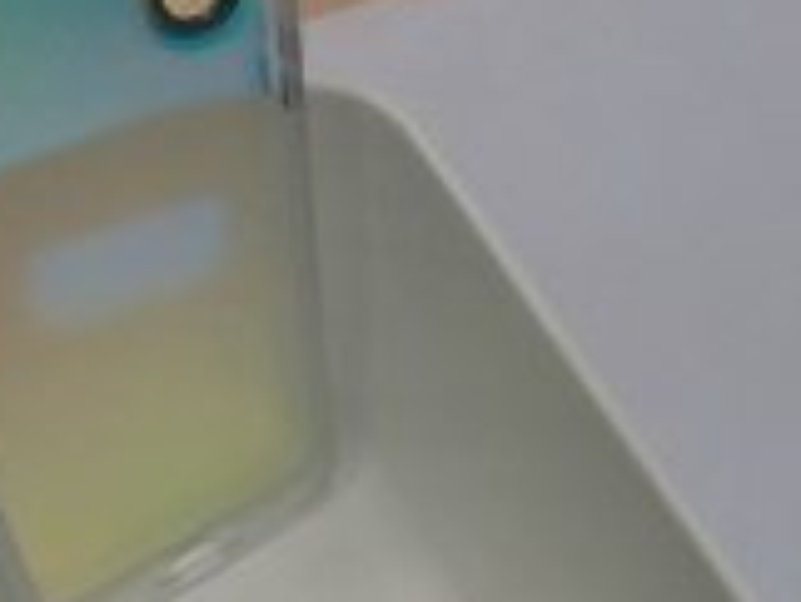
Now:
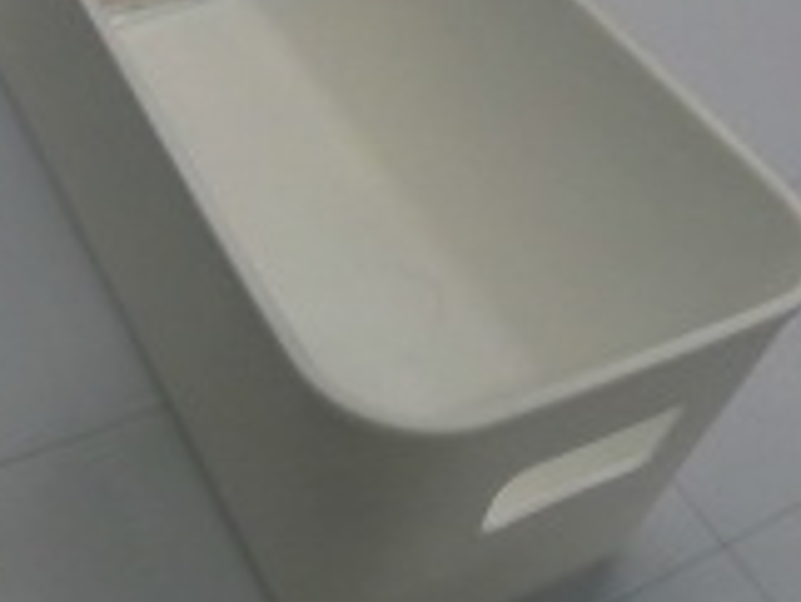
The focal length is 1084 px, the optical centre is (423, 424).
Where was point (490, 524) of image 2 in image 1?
out of view
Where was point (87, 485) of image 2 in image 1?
out of view
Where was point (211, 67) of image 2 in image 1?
out of view
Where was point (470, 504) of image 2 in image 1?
out of view
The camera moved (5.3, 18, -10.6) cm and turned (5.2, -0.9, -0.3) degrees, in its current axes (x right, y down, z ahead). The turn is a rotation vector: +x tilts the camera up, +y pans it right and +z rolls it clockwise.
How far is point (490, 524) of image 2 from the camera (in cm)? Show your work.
Same point in image 1: out of view, so can't triangulate
Estimated depth ≈ 18.7 cm
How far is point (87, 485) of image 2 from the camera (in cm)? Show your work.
Same point in image 1: out of view, so can't triangulate
Estimated depth ≈ 24.3 cm
